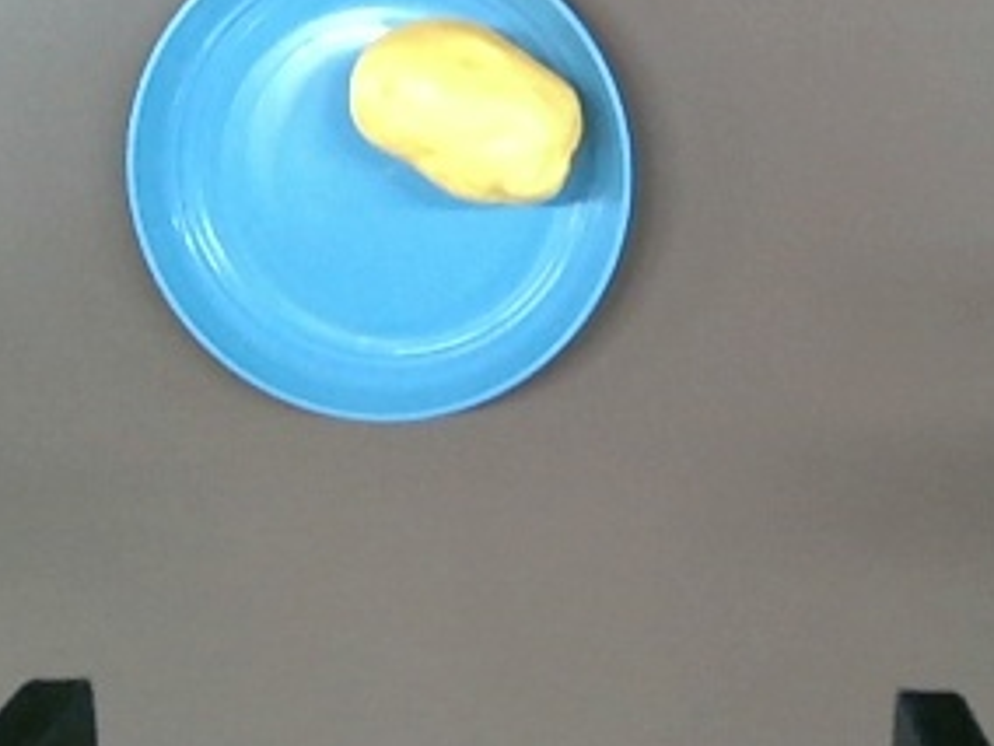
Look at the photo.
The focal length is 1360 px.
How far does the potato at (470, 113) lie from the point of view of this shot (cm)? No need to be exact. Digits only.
50
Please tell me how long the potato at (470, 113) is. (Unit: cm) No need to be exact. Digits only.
9
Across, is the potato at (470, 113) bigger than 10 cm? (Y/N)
N.
